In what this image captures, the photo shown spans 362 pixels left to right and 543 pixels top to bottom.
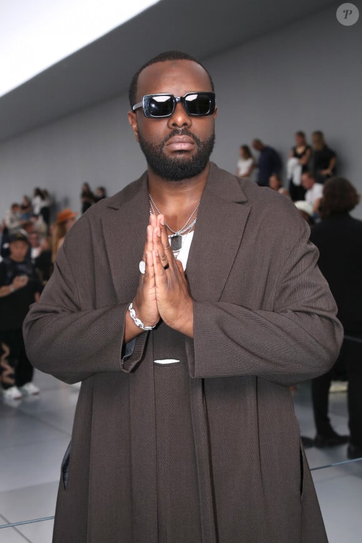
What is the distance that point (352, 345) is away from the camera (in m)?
4.81

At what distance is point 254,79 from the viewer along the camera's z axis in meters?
14.6

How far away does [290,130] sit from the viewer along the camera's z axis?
544 inches

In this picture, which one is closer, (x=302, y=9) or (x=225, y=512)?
(x=225, y=512)

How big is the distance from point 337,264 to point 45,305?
3.45 m

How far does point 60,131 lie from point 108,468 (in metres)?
22.1

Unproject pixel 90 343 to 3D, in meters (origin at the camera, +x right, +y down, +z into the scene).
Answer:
(-0.21, 0.16, 1.66)

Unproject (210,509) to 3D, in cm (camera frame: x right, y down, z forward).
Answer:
(7, 54, 163)

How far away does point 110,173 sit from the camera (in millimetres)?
20094

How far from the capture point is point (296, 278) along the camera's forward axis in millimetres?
1652

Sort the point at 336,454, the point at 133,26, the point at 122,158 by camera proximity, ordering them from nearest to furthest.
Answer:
the point at 336,454, the point at 133,26, the point at 122,158

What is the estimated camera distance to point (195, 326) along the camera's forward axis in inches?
62.4

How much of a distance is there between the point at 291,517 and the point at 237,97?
14.2 metres

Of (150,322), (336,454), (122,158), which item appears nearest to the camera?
(150,322)

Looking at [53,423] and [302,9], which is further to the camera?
[302,9]

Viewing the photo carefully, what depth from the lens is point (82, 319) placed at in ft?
5.58

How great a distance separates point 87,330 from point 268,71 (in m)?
13.3

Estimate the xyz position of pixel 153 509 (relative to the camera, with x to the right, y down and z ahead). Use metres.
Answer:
(-0.06, 0.54, 1.66)

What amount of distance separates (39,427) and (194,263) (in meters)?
3.62

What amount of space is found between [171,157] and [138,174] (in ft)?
54.5

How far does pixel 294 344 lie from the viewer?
1592mm

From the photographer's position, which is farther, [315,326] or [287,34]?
[287,34]

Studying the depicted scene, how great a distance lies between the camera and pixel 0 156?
27.5 metres
